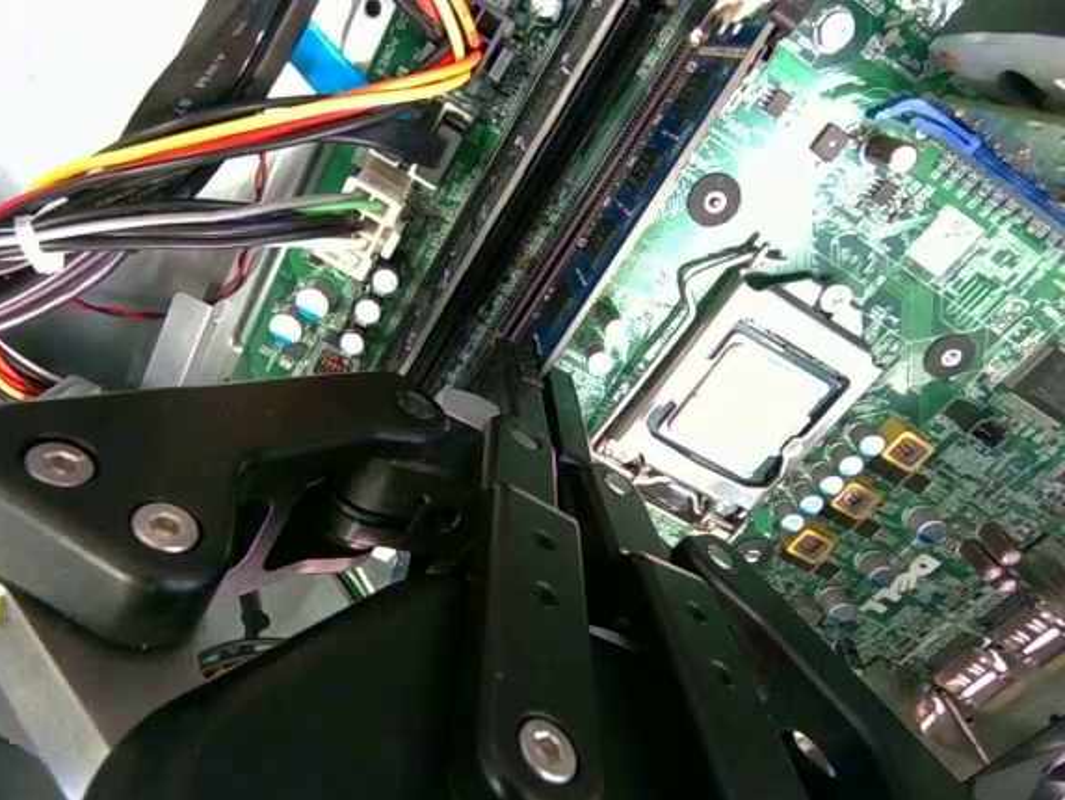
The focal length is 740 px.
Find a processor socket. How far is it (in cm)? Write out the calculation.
Location: (761, 376)
Opposite edges: (660, 479), (815, 311)
Apparent size = sqrt((815 - 660)**2 + (479 - 311)**2) = 229 px
Actual size ~ 5.7 cm
Depth = focal length * actual size / apparent size = 740 * 5.7 / 229 = 18.4 cm
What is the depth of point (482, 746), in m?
0.06
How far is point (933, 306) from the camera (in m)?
0.18
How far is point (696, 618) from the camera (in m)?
0.10
